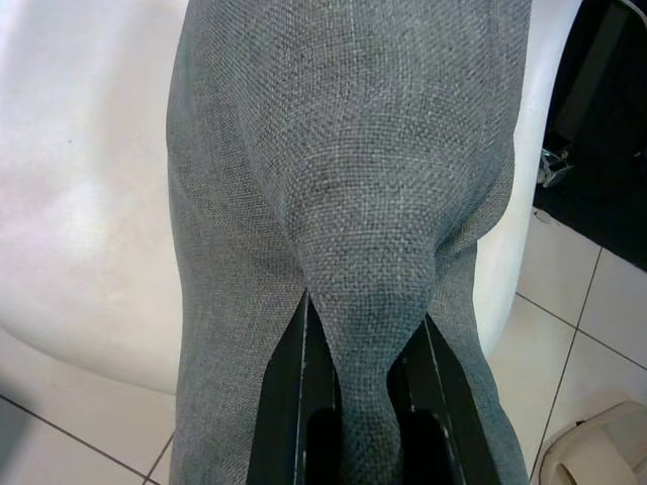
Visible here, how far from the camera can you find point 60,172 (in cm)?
33.2

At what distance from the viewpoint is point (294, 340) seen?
74mm

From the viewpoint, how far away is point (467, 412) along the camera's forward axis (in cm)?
6.6

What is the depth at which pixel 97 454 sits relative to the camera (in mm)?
646

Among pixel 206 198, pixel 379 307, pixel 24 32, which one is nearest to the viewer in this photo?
pixel 379 307

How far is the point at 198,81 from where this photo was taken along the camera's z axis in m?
0.121

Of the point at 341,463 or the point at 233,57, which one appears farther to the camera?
the point at 233,57

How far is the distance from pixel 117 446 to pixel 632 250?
1.083 m

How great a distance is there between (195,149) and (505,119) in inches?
3.74

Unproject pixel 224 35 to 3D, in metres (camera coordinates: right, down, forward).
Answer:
(-0.025, -0.050, 0.100)

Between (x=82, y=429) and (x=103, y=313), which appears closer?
(x=103, y=313)

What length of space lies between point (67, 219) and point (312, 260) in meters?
0.331

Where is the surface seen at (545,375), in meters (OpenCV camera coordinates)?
(0.442, 0.272, 0.844)

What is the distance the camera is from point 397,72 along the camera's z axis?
0.077 m

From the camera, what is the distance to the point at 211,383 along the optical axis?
0.125 meters

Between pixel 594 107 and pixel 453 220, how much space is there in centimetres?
112.0

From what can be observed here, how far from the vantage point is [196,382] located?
0.131 meters

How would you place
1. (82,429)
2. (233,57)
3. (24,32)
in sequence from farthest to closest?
(82,429) > (24,32) > (233,57)

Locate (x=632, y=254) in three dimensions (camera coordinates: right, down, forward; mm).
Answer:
(672, 27, 916)

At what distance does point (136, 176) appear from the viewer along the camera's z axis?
1.117 ft

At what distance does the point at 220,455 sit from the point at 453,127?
9.8 cm

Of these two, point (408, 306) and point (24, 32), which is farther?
point (24, 32)

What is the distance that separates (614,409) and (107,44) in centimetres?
103.8
